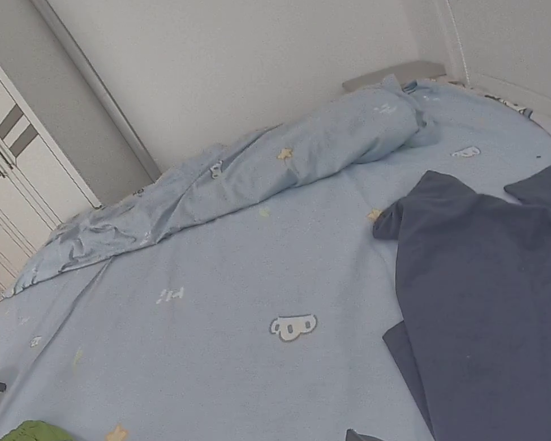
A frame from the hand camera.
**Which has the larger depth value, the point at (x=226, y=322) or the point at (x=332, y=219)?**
The point at (x=332, y=219).

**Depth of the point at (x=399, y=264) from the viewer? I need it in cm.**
31.7 centimeters.

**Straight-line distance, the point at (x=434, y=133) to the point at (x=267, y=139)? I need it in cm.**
36.0 centimeters.

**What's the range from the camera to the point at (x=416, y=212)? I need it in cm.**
34.0 centimeters.

